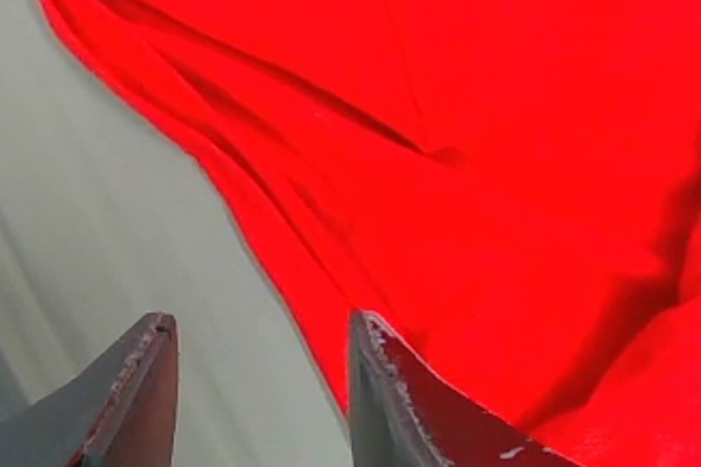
**how far sideways is the red cloth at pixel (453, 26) from the tool tip
[a] 6.3 centimetres right
[b] 6.3 centimetres left**
[a]

**Depth to the red cloth, please.
[a] 27.4 centimetres
[b] 53.3 centimetres
[c] 103.7 centimetres
[d] 201.7 centimetres**
[a]

